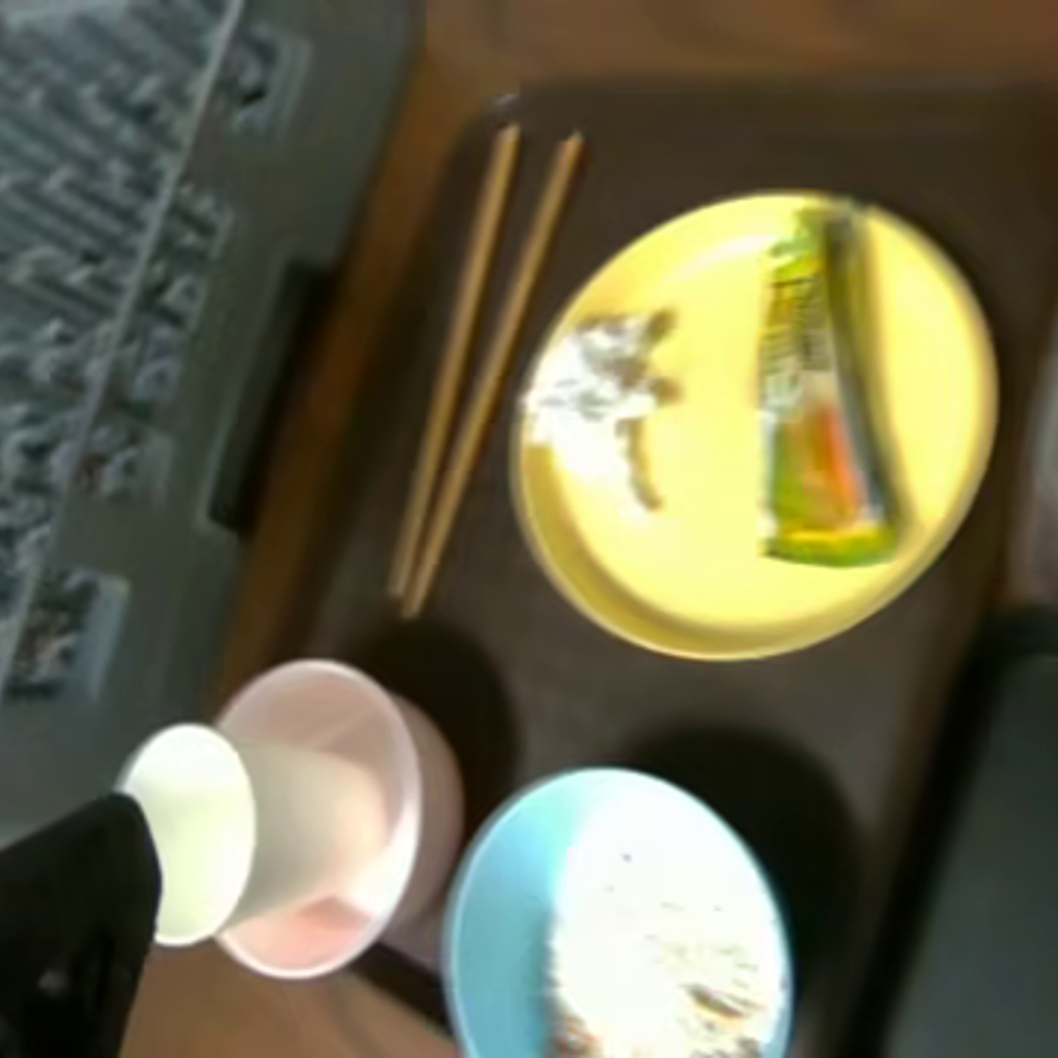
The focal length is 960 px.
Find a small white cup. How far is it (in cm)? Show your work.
Pixel: (218, 824)
Opposite edges: (237, 735), (281, 908)
Apparent size = √((281 - 237)² + (908 - 735)²) = 179 px
Actual size ≈ 6.4 cm
Distance from the camera = focal length · actual size / apparent size = 960 · 6.4 / 179 = 34.3 cm
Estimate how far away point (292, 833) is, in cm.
33.8
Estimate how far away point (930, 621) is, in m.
0.323
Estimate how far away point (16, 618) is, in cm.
40.2
